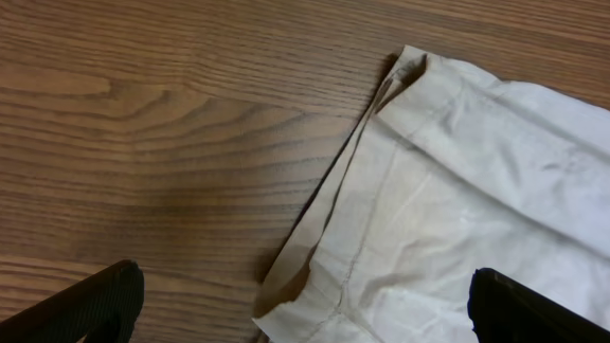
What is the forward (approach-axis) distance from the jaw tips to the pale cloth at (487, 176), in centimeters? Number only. 15.2
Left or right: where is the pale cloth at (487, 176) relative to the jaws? right
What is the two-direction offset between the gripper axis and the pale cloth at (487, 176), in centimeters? right by 13.3 / down by 5.0
